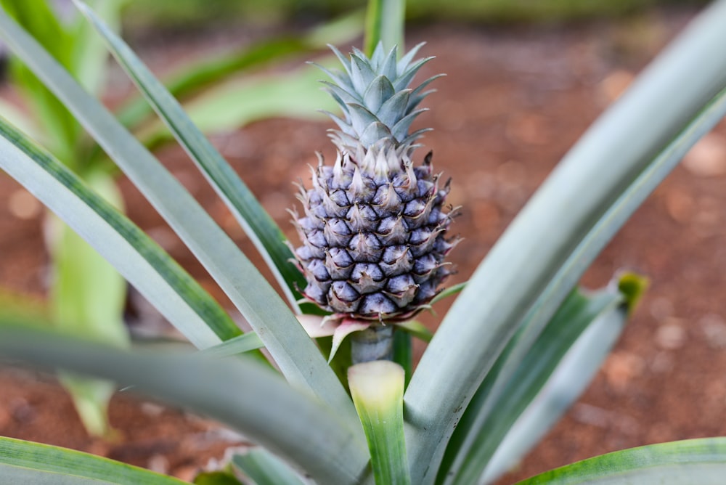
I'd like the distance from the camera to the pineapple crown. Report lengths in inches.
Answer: 20.5 in
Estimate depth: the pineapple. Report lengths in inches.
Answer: 20.0 in
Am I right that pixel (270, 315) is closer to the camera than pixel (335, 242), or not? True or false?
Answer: true
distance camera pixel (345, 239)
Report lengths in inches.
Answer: 20.4 in
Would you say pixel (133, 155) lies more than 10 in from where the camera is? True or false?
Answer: true
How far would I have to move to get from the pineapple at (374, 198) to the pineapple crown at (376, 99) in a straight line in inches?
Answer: 2.4 in
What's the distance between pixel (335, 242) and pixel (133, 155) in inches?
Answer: 5.7 in
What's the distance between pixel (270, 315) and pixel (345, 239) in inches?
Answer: 3.6 in
